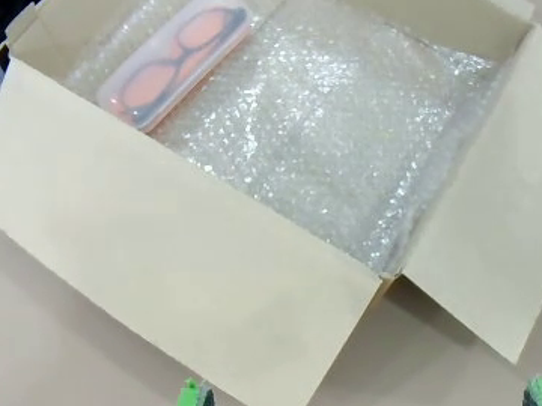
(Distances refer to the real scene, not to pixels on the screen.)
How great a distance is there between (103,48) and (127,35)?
0.088 feet

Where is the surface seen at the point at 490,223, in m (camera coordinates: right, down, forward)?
(0.148, 0.013, 0.349)

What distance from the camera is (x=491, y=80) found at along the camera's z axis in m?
0.449

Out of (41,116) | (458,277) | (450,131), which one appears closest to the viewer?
(458,277)

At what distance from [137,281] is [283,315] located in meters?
0.110

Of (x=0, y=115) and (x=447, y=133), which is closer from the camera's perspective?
(x=0, y=115)

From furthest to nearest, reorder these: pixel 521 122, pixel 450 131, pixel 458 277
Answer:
pixel 450 131, pixel 521 122, pixel 458 277

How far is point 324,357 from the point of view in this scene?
1.127ft

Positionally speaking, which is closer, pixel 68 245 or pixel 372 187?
pixel 68 245

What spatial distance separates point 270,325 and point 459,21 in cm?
31.4

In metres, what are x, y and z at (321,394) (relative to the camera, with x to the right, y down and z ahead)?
(0.036, 0.147, 0.398)

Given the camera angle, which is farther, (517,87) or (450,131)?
(450,131)

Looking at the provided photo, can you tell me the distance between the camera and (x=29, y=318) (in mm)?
426

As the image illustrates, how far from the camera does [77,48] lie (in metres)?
0.484

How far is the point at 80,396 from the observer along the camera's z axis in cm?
40.2

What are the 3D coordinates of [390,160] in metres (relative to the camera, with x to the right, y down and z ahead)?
(0.101, -0.037, 0.457)

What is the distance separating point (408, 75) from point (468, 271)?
0.220 m

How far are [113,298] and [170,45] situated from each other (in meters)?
0.234

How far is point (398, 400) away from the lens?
0.394 m

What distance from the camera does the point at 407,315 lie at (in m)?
0.418

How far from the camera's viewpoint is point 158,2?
51.7cm

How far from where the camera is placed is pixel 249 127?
0.471 meters

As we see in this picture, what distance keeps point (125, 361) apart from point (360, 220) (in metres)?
0.221
